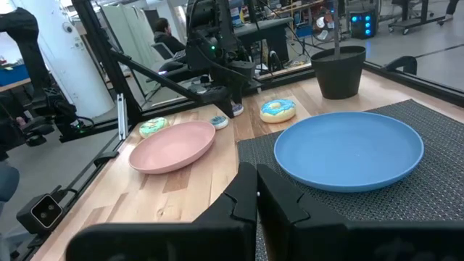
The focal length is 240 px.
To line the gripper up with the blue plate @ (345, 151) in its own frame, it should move 16.0 centimeters to the right and 9.7 centimeters down.
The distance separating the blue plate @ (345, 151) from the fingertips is 29.9 centimeters.
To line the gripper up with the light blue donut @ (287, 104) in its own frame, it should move 10.8 centimeters to the right and 6.9 centimeters down.
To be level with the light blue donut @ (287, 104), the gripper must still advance 42.3 centimeters.
